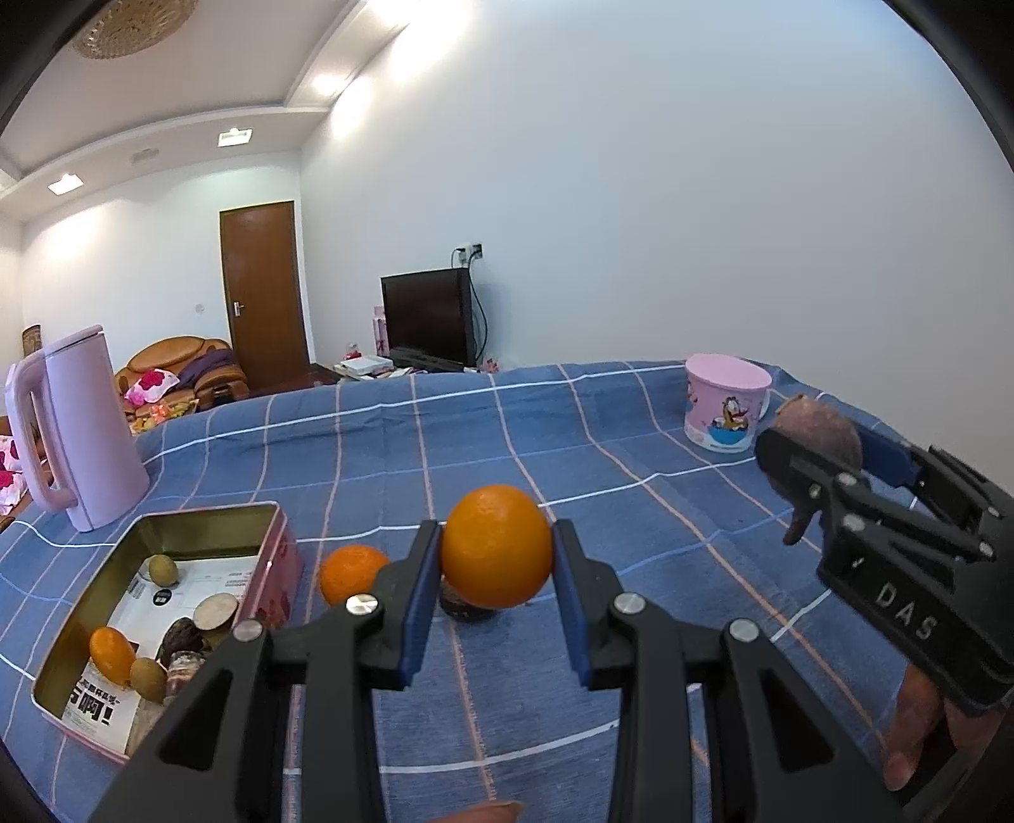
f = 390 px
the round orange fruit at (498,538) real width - 0.032 meters.
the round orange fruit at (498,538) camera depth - 0.104 meters.
